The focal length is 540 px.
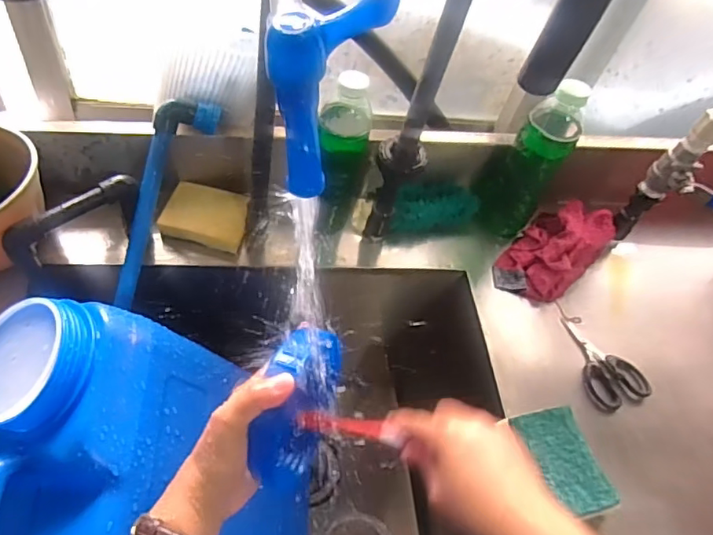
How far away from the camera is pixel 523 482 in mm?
411

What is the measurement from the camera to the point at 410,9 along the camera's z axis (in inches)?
26.15

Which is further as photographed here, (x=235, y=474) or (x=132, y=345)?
(x=132, y=345)

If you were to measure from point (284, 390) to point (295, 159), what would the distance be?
0.17 metres

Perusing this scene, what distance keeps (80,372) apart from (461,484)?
30.7 cm

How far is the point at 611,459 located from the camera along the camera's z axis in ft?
1.94

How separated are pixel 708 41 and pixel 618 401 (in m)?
0.46

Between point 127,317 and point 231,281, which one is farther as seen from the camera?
point 231,281

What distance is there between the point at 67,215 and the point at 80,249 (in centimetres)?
29.8

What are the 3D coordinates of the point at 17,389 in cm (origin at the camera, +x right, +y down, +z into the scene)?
(-27.5, 9.9, 40.4)

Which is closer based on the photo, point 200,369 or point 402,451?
point 402,451

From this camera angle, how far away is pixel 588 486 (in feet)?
1.76

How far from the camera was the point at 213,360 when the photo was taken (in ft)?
1.79

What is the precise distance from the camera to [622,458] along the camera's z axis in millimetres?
596

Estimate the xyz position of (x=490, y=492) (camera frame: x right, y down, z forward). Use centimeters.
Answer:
(9.0, 15.8, 40.4)

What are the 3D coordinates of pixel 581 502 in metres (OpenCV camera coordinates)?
(0.196, 0.210, 0.528)

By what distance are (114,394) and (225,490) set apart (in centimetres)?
13.3

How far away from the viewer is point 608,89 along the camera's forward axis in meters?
0.75

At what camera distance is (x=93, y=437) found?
41.2cm

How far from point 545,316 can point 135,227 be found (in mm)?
490

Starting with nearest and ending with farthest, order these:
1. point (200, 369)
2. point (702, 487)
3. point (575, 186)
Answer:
point (200, 369), point (702, 487), point (575, 186)

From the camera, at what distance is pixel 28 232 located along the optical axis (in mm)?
511

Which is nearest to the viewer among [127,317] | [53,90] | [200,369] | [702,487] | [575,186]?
[127,317]
